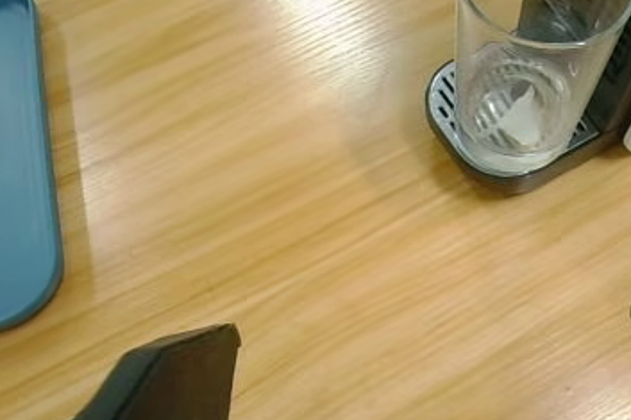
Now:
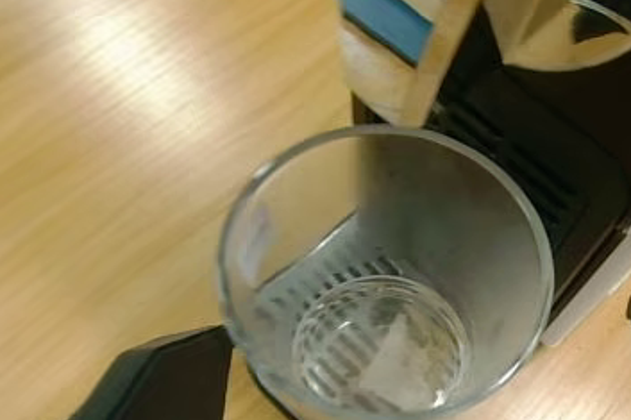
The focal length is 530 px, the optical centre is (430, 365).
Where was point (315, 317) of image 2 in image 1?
[476, 82]
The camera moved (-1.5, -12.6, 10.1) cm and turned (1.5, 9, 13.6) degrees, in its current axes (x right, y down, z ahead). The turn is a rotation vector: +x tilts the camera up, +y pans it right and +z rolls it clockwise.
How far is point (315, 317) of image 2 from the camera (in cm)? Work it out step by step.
In image 1: (476, 82)
Lens distortion: small
Corrected for the turn = (476, 82) rotated by (-1.5, -9, -13.6) degrees = (327, 104)
Parallax in y = 104 − 317 = -213 px
Pixels from centre = 104 − 365 = -261 px
Depth = (focal length × move down − pixels from centre × move ahead) / parallax = (530 × (-12.6) − (-261) × 10.1) / (-213) = (-6678 − (-2636.1)) / (-213) = -4041.9 / (-213) = 19.0 cm
